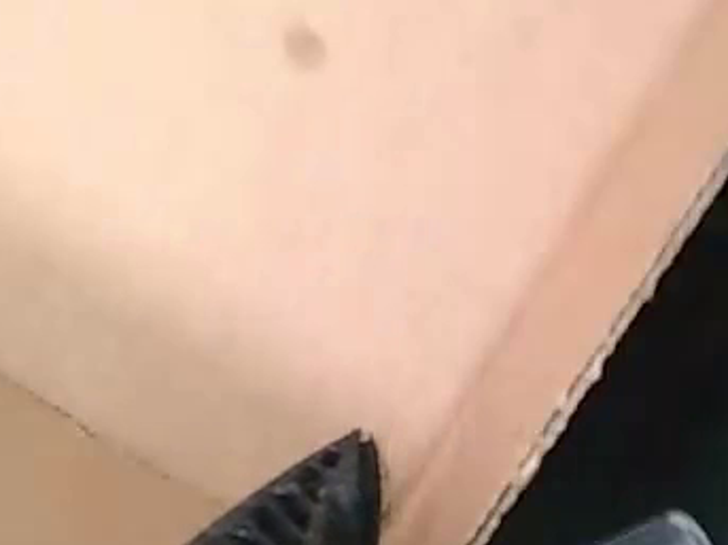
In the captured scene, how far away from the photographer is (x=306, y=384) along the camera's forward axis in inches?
5.87

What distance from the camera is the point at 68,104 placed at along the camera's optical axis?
0.523 feet

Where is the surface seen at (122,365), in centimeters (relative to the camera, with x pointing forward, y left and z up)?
(15.3, 3.7, -1.5)

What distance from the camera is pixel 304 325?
14.9 centimetres

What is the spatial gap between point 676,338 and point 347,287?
5.3cm

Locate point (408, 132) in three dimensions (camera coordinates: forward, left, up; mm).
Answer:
(152, -7, 22)

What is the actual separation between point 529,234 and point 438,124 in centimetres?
2.2

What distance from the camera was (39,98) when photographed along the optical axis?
16.0 centimetres

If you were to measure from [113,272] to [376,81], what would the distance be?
51 millimetres

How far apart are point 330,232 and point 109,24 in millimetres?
47

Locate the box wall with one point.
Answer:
(646, 185)

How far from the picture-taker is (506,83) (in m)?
0.150

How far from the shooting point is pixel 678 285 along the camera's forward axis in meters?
0.151

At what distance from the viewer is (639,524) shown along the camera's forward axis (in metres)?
0.151

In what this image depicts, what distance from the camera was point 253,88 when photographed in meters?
0.155
